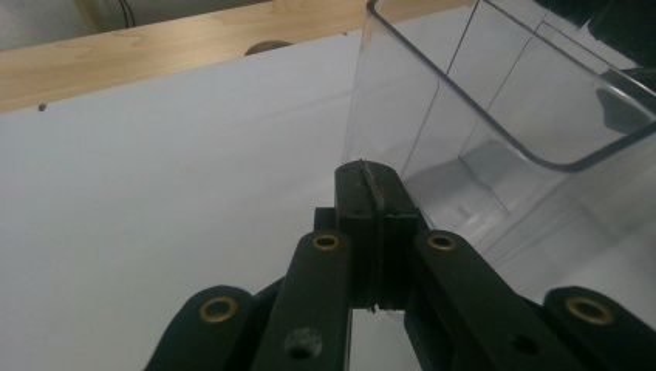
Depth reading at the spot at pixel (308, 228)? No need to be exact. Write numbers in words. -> Six inches.
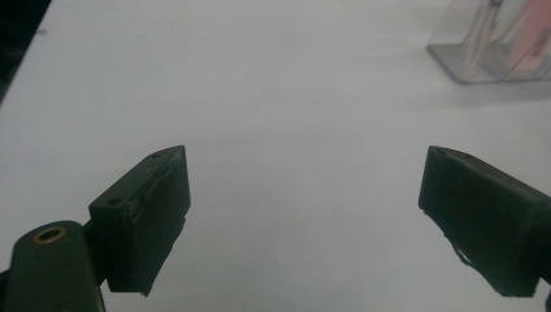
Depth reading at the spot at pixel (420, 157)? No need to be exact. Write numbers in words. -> Seven inches.
